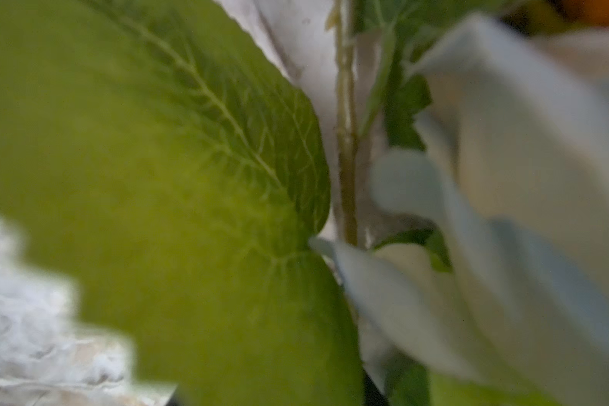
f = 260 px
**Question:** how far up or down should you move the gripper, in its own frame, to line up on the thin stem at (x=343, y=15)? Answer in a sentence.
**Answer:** For the arm to point straight at the thin stem at (x=343, y=15), its up/down shift in the gripper's frame is 9.8cm up.

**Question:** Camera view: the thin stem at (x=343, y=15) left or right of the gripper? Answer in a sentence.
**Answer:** To center on the thin stem at (x=343, y=15), the arm must translate right.

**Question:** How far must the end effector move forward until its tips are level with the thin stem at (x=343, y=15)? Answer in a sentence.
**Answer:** The thin stem at (x=343, y=15) lies ahead of the gripper tips, along the gripper axis, by 1.9cm.

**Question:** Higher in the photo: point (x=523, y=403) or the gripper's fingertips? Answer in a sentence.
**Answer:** In the photo, the gripper's fingertips appear higher than point (x=523, y=403).

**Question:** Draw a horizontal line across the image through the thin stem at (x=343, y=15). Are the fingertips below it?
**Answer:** Yes.

